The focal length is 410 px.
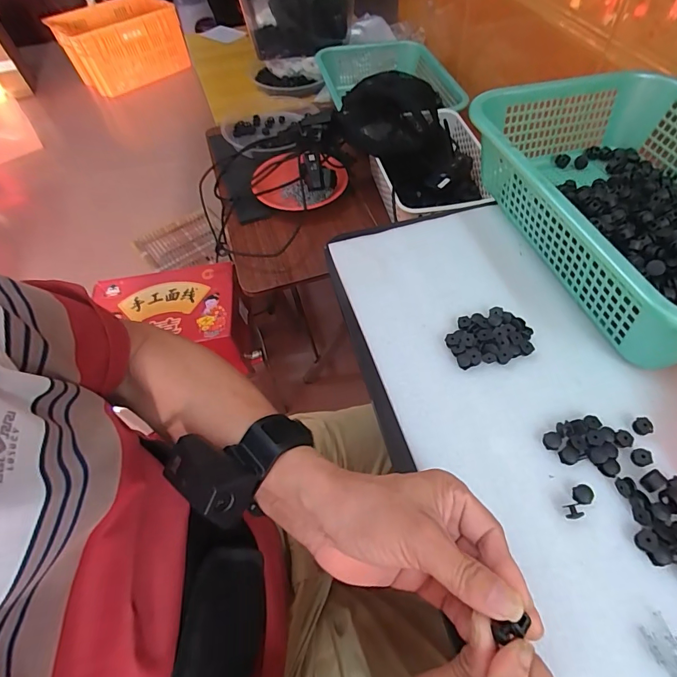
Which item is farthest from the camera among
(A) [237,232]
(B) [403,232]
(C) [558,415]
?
(A) [237,232]

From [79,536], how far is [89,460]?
1.68 inches

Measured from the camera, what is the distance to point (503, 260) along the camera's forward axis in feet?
1.45

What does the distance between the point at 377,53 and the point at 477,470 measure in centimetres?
114.2

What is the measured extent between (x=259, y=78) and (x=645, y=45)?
0.92 meters

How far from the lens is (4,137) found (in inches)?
71.56

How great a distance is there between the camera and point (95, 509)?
26.9cm

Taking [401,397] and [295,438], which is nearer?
[295,438]

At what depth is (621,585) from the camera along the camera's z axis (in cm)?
26.9

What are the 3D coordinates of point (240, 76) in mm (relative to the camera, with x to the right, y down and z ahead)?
(-250, -691, 1069)

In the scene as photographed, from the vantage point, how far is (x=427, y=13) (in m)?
1.15

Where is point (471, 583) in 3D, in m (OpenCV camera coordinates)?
(0.074, 0.133, 0.224)

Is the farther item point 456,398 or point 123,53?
point 123,53

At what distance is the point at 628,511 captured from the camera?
0.958 ft

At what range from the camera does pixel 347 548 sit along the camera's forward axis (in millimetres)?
247

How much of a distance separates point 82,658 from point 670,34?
2.800ft

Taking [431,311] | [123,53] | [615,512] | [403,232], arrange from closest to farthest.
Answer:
[615,512], [431,311], [403,232], [123,53]

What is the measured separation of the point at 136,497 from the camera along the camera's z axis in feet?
0.98

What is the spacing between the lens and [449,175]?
75.3 centimetres

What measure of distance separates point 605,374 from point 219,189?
79.6 centimetres

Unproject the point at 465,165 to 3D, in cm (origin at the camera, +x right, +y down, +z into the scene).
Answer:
(24.9, -33.6, 75.7)

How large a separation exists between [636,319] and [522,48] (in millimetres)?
1012
